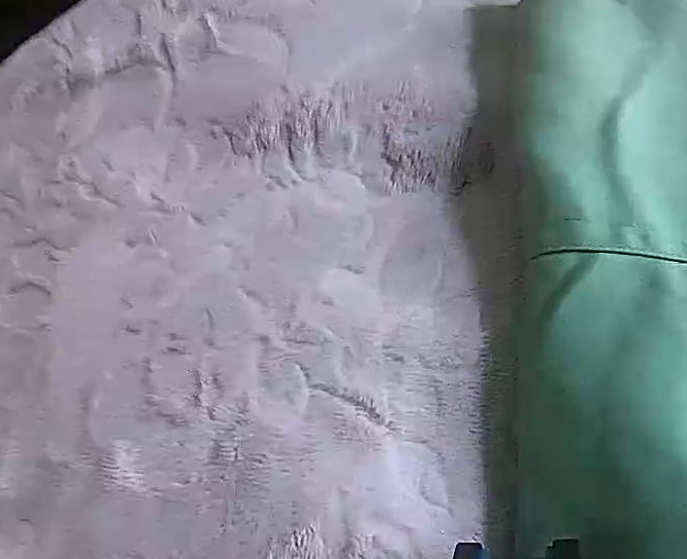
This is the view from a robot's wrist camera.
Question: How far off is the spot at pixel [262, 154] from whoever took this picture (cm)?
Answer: 18.6

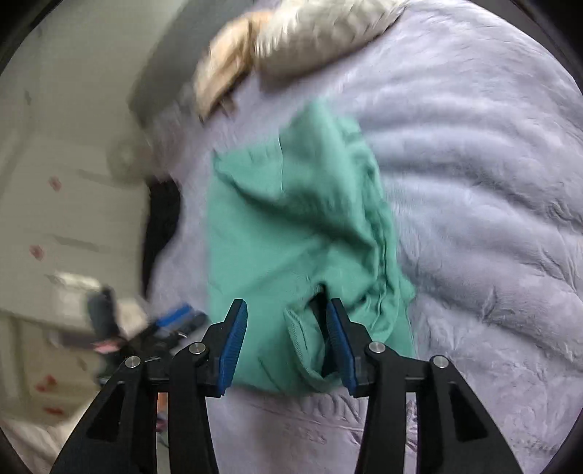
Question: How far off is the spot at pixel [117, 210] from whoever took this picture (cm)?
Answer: 178.0

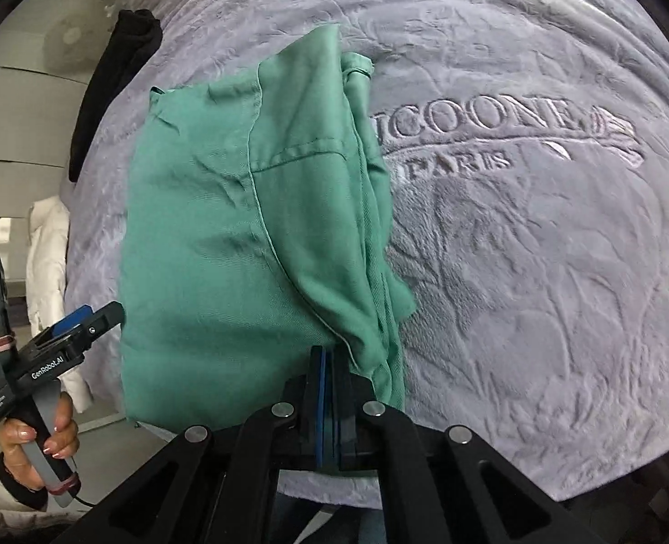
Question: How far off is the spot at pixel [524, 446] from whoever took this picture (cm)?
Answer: 10.3

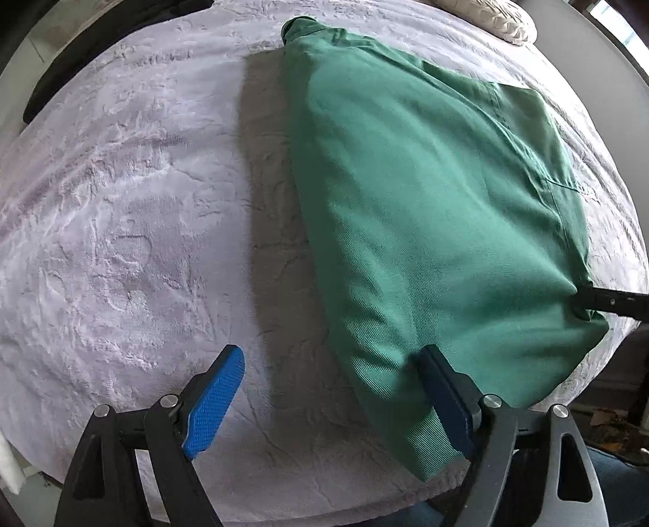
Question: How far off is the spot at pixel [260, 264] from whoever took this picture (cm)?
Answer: 16.5

